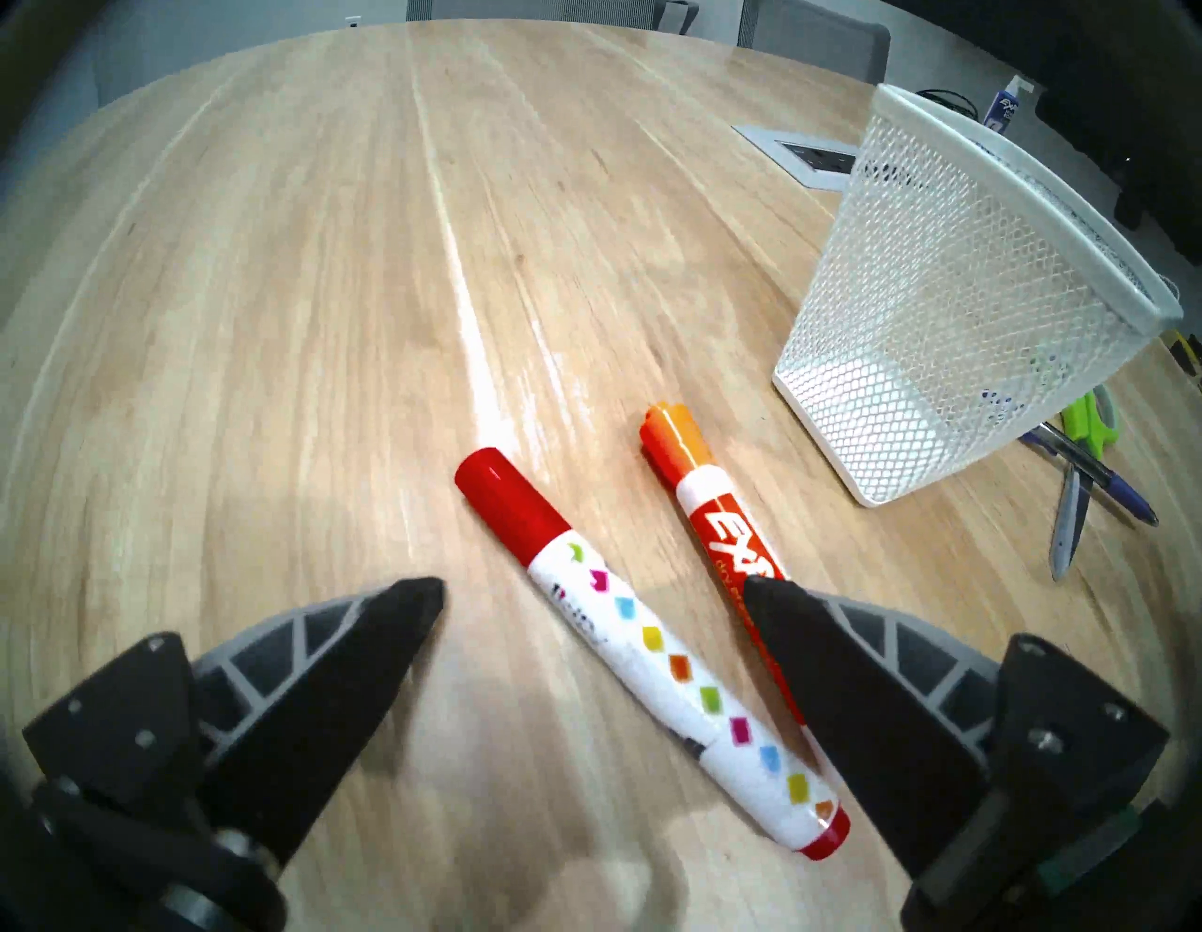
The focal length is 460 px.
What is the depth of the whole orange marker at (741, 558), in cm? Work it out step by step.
True size ~ 1.7 cm
Opposite edges: (717, 572), (767, 544)
Apparent size = sqrt((767 - 717)**2 + (572 - 544)**2) = 57 px
Distance = focal length * true size / apparent size = 460 * 1.7 / 57 = 13.7 cm
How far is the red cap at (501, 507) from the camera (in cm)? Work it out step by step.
True size ~ 1.6 cm
Opposite edges: (485, 522), (529, 483)
Apparent size = sqrt((529 - 485)**2 + (522 - 483)**2) = 59 px
Distance = focal length * true size / apparent size = 460 * 1.6 / 59 = 12.5 cm
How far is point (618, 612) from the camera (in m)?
0.110
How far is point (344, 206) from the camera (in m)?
0.217
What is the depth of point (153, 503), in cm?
12.0
